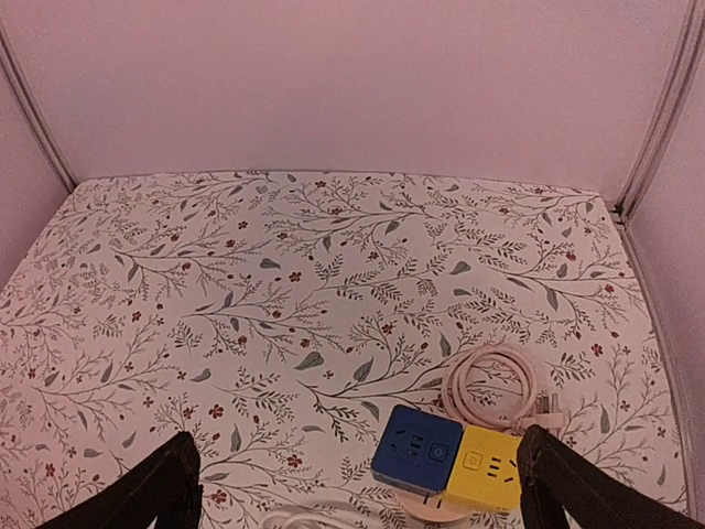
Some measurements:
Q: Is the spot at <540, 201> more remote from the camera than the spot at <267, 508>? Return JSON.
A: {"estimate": true}
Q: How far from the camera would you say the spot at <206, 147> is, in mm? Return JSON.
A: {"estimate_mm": 630}
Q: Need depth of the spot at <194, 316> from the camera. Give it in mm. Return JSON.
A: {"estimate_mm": 459}
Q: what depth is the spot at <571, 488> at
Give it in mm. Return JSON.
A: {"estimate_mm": 63}
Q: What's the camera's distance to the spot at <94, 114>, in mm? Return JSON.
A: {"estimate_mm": 585}
